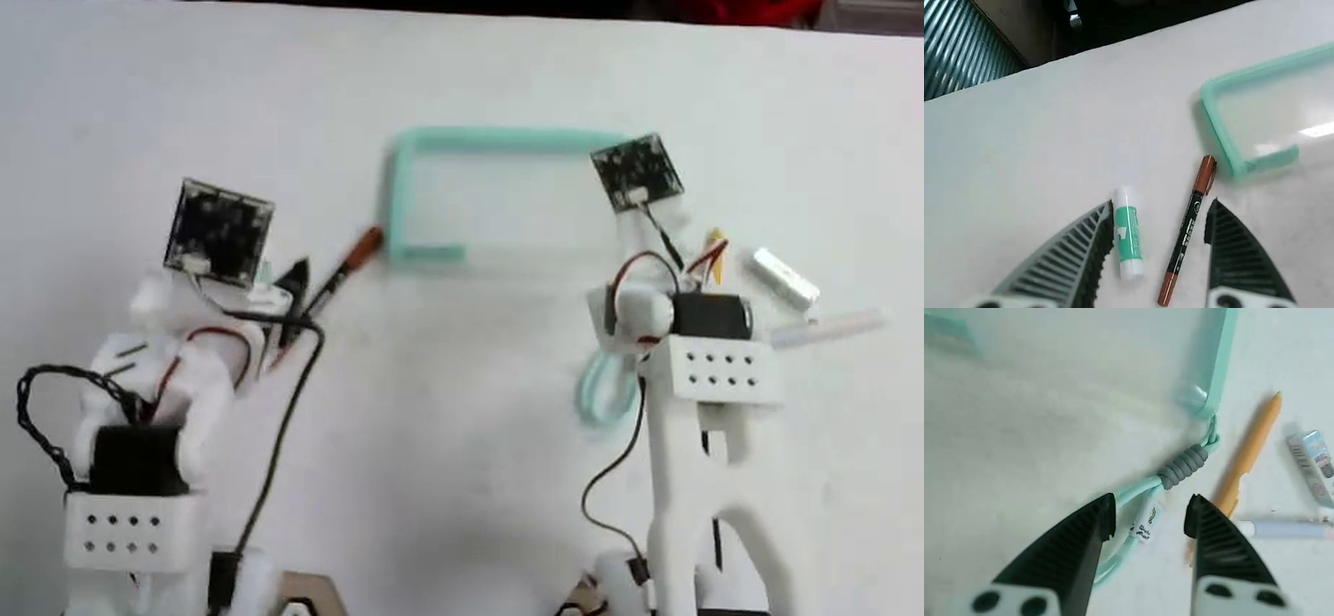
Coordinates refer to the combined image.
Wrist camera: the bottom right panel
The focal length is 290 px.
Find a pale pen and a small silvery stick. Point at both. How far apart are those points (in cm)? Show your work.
Pale pen: pixel (1285, 529), depth ≈ 21.7 cm
Small silvery stick: pixel (1314, 465), depth ≈ 21.7 cm
Gap across the image ≈ 5.2 cm
Depth gap = 21.7 - 21.7 = 0.0 cm
Distance = √(gap across the image² + depth gap²) = √(5.2² + 0.0²) = 5.2 cm
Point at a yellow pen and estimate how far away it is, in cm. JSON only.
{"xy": [1247, 459], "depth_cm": 21.3}
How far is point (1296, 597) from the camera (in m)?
0.221
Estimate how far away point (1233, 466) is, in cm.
21.7
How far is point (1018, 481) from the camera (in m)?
0.196
